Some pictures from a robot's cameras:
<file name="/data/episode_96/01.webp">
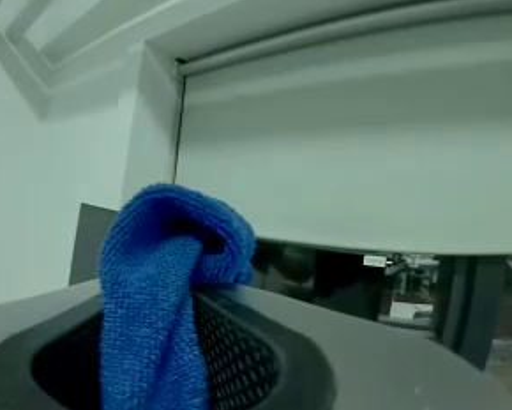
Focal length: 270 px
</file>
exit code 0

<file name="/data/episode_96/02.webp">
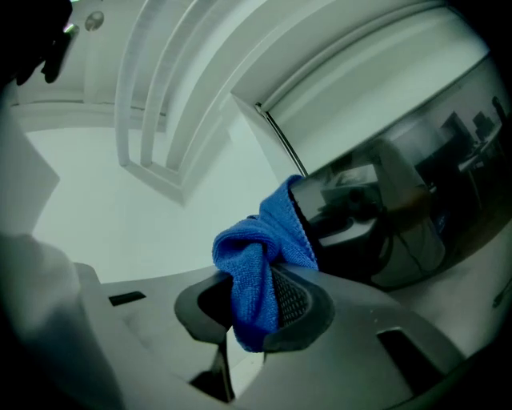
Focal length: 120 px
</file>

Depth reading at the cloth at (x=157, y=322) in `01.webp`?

3.1 inches.

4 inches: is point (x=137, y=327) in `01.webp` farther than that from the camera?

No.

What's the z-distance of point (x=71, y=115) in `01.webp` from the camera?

38.5 inches.

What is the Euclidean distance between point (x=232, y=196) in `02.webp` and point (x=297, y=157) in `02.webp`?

12.7 inches.

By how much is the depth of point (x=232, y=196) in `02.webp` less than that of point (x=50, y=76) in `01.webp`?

23.5 inches.

